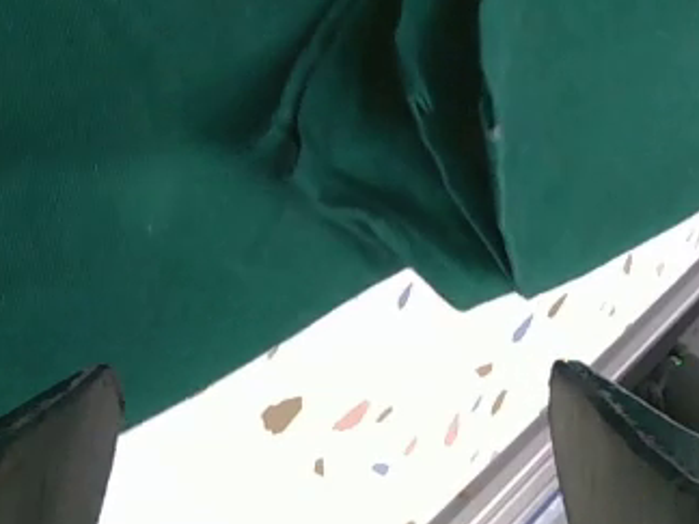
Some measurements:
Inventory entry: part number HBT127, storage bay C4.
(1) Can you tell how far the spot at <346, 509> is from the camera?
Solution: 348 mm
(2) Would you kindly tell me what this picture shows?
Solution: A dark green cloth with folds in it lies on a white speckled surface, with two gripper fingers at the lower corners and a greyish edge or rail at the lower right.
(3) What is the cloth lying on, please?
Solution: A white, speckled surface
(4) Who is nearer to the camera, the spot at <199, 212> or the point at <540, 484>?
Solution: The spot at <199, 212>
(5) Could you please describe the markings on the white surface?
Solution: It is scattered with irregular flecks in brown, pink and bluish-grey, much like terrazzo.
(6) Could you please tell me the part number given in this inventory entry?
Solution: The part number is HBT127.
